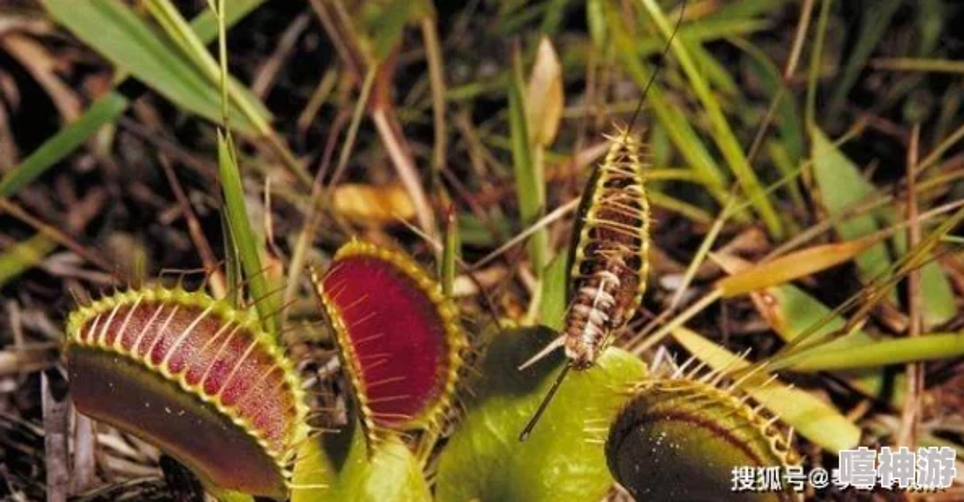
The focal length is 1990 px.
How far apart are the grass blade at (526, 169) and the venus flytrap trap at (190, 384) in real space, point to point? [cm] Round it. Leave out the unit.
9

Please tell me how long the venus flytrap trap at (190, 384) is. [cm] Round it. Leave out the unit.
2

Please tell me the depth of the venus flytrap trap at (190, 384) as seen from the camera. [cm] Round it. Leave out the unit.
18

